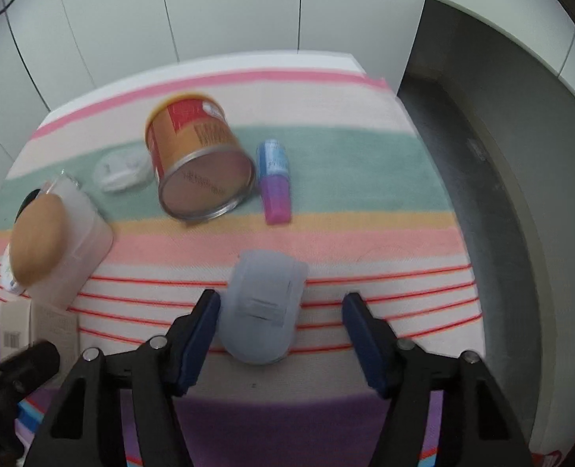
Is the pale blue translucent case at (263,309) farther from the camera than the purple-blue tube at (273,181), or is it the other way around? purple-blue tube
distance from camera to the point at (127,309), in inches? 4.7
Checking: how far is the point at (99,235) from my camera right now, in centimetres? 12.3
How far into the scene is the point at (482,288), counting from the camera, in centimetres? 59.3
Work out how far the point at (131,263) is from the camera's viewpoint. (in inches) 5.2
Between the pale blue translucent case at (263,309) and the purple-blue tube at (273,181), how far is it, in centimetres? 7.4
